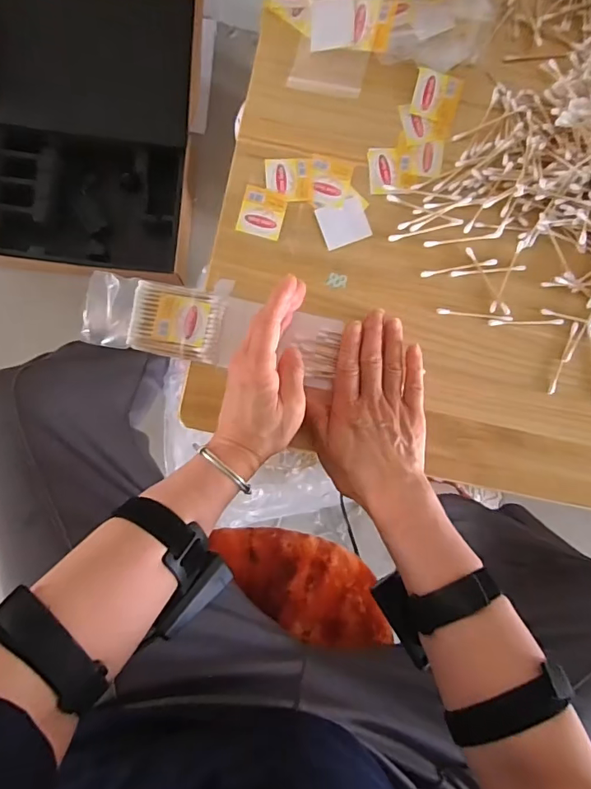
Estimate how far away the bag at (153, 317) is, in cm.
42.8
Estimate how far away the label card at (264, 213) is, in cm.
44.0
